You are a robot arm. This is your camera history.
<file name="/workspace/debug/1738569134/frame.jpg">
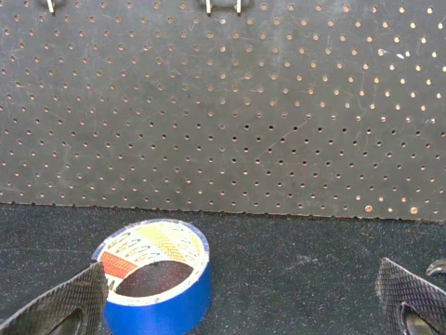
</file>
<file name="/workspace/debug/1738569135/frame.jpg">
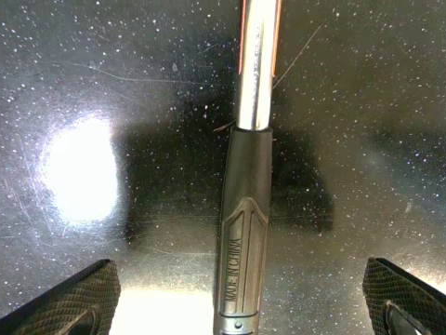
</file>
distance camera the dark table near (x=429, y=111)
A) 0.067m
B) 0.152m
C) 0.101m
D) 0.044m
C
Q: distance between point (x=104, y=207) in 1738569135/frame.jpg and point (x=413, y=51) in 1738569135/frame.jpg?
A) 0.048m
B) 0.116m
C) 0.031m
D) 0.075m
B
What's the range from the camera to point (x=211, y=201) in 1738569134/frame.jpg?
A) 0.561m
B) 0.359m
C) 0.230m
B
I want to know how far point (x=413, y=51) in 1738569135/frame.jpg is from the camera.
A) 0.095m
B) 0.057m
A
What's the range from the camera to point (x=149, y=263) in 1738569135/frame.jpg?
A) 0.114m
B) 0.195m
A
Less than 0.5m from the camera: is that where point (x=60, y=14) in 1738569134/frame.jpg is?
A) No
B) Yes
B
